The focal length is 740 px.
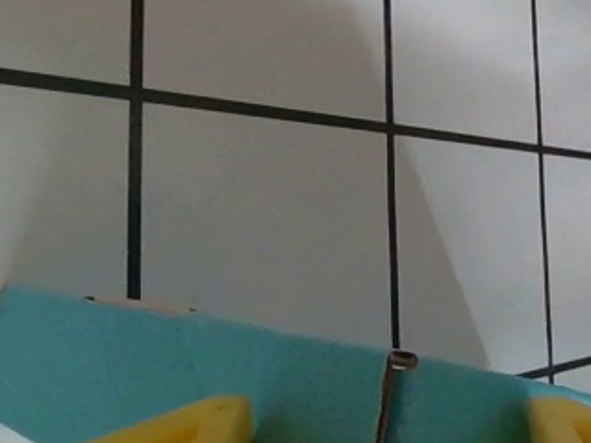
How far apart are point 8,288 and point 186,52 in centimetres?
8.1

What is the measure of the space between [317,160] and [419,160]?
5.1cm

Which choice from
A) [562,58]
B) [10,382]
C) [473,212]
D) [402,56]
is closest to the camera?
[10,382]

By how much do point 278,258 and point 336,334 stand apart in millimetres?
34

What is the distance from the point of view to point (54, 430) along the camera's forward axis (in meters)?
0.143

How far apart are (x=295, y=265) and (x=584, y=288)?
179mm

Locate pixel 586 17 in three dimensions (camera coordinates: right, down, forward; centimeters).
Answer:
(15.1, -10.6, 36.1)

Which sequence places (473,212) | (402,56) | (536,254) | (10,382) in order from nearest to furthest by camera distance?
(10,382)
(402,56)
(473,212)
(536,254)

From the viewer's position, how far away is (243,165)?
0.225m

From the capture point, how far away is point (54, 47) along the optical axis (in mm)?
190

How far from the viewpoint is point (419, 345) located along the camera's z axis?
271 millimetres

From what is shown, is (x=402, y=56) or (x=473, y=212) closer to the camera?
(x=402, y=56)

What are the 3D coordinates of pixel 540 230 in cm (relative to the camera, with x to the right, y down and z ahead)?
(11.1, 0.4, 32.4)

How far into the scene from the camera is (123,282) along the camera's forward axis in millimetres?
200

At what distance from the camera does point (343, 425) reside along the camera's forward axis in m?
0.085

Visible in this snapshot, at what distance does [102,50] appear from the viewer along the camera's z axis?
19.8 centimetres

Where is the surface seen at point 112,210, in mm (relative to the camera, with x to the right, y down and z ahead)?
(-48, -3, 198)

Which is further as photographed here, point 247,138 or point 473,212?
point 473,212

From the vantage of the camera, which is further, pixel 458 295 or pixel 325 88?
pixel 458 295

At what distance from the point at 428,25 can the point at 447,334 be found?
12.1 cm

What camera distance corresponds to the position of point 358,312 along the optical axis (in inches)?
9.94

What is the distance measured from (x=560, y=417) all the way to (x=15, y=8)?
6.30 inches

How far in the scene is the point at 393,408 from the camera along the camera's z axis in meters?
0.082
